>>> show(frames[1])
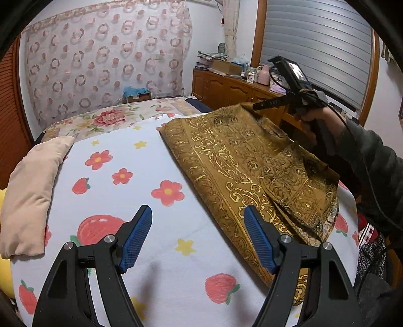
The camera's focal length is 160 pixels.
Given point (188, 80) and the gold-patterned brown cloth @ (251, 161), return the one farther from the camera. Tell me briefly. Point (188, 80), I'd say.
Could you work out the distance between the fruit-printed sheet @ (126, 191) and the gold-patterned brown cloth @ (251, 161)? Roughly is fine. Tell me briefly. Straight line: 204 millimeters.
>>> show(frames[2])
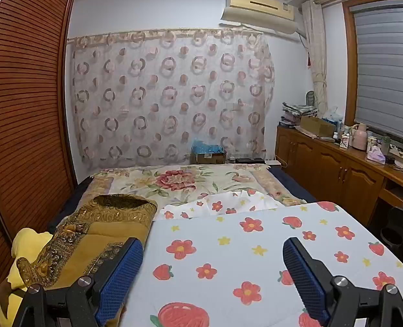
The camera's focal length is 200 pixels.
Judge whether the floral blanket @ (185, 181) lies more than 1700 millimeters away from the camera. No.
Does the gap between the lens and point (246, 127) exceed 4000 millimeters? No.
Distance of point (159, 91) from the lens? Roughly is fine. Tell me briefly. It's 1900 millimeters away.
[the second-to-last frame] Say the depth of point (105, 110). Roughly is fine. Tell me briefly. It's roughly 1059 millimeters from the lens.
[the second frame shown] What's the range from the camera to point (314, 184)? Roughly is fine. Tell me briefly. The camera is 1608 millimeters from point (314, 184).
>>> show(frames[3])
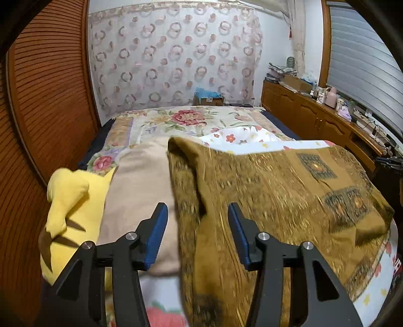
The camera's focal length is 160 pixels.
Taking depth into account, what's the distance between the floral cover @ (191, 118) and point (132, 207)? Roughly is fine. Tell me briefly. They're about 1008 millimeters apart.
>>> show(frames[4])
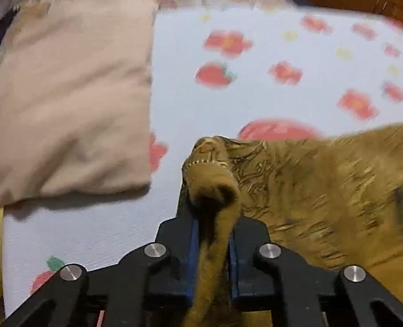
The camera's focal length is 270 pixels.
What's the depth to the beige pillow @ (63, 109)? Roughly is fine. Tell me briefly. I'd estimate 151 millimeters.
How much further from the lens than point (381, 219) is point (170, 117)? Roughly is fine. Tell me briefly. 62 millimeters more distance.
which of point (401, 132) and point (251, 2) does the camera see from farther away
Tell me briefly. Point (251, 2) is farther.
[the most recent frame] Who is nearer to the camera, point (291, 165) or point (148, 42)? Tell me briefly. Pretty sure it's point (291, 165).
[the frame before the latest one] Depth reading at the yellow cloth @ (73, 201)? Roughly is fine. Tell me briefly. Roughly 285 millimeters.
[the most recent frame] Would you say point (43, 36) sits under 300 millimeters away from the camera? Yes.
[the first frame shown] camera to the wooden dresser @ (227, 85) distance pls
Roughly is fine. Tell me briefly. The wooden dresser @ (227, 85) sits about 1515 millimeters away.
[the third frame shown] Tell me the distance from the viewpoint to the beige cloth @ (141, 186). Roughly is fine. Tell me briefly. About 205 millimeters.
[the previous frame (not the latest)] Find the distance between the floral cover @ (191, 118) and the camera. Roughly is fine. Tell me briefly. It's roughly 1097 millimeters from the lens.
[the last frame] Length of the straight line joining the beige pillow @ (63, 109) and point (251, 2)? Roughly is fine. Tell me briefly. The distance is about 1118 millimeters.
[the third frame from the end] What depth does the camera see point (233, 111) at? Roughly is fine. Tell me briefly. About 2068 millimeters.
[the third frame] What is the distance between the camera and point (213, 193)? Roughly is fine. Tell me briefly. 203 millimeters or so.
